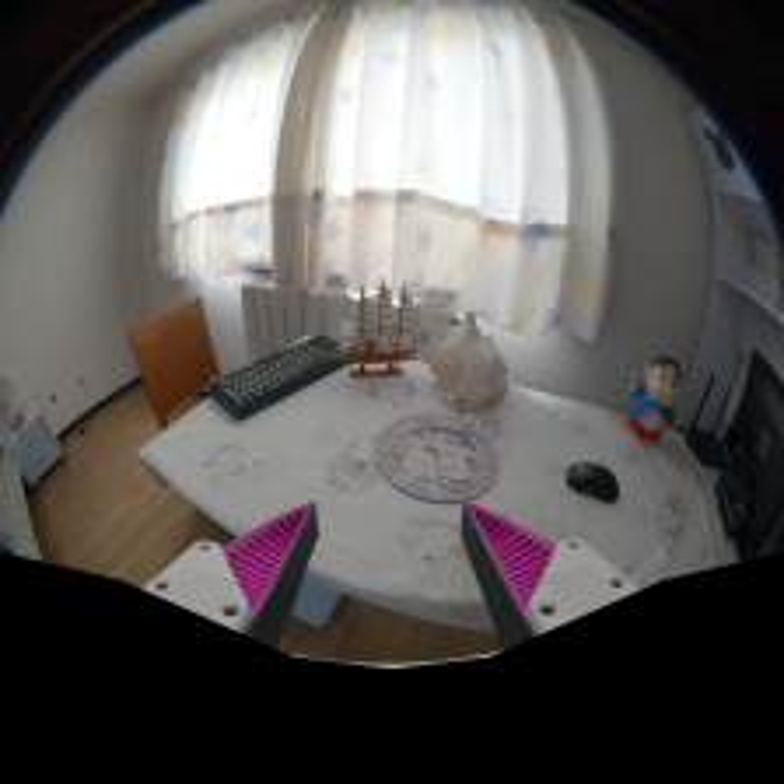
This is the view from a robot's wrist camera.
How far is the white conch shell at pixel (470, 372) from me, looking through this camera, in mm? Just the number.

632

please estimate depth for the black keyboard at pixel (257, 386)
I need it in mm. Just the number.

597

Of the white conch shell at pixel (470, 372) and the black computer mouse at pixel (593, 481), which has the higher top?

white conch shell

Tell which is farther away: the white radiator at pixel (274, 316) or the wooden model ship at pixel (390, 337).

white radiator

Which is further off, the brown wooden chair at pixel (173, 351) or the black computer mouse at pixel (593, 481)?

brown wooden chair

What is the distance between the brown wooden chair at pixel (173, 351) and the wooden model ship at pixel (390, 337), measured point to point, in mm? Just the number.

802

